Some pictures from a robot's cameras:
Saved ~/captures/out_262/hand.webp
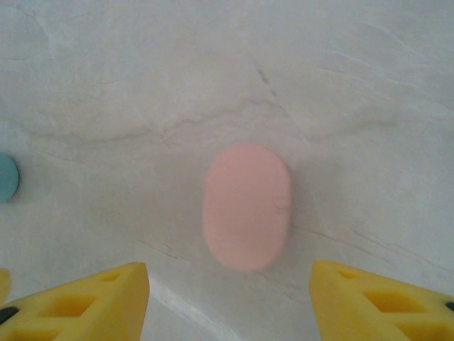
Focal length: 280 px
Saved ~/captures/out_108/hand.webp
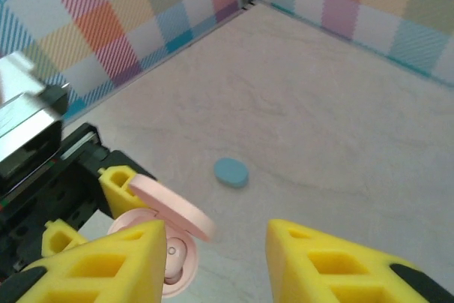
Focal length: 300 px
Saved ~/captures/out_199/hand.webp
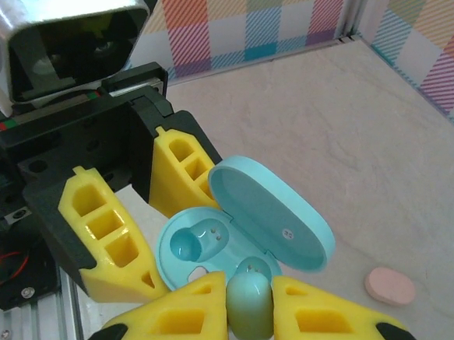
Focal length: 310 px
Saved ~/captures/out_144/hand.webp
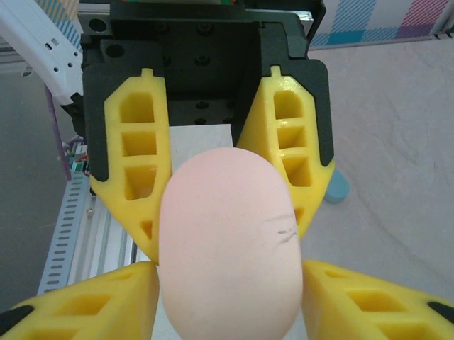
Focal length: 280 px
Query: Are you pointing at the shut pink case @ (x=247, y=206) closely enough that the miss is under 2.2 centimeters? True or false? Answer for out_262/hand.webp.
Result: True
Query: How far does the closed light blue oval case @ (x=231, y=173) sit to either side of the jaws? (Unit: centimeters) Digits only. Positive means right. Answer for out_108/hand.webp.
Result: 3.2
